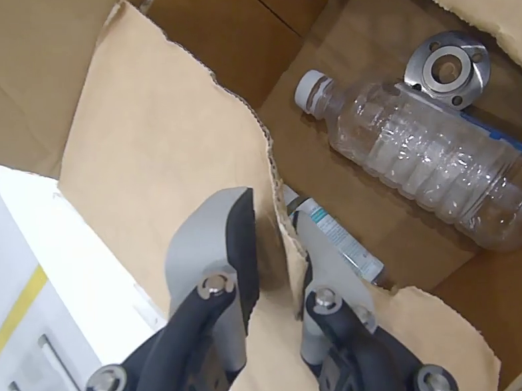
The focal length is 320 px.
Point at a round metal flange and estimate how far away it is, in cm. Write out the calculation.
Position in the image: (449, 68)
Edge pixels: (416, 50), (485, 84)
Size in pixels = sqrt((485 - 416)**2 + (84 - 50)**2) = 77 px
Physical size ~ 5.5 cm
Depth = focal length * physical size / size in pixels = 320 * 5.5 / 77 = 22.9 cm
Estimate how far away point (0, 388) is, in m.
2.07
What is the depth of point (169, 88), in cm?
13.8
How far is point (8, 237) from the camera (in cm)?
162.8
